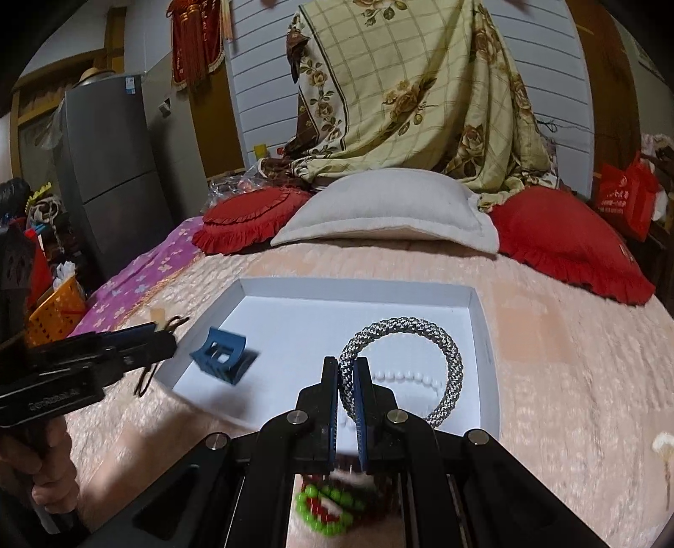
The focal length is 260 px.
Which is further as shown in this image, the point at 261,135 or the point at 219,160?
the point at 219,160

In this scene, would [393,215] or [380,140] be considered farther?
[380,140]

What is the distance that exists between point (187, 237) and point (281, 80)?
2.973 ft

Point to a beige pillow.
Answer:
(387, 206)

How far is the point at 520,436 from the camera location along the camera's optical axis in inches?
5.73

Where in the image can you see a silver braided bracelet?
[453,359]

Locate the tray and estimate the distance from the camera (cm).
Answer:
[478,308], 26.1 cm

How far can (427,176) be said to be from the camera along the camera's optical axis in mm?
490

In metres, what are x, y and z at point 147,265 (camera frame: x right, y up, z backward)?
(-0.576, 0.040, -0.648)

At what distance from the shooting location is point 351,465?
15.2 cm

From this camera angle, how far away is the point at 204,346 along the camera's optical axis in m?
0.27

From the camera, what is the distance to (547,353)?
0.21 meters

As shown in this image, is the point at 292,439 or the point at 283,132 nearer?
the point at 292,439

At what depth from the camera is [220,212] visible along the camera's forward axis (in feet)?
2.05

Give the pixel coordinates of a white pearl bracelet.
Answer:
(410, 376)

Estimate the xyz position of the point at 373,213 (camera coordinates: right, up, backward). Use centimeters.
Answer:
(6.4, 10.7, -45.1)

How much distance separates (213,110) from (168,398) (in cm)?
152.4

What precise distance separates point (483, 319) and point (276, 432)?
0.24 meters

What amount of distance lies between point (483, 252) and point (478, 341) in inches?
8.52

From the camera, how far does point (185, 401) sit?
219 millimetres

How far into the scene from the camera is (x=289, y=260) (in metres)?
0.47
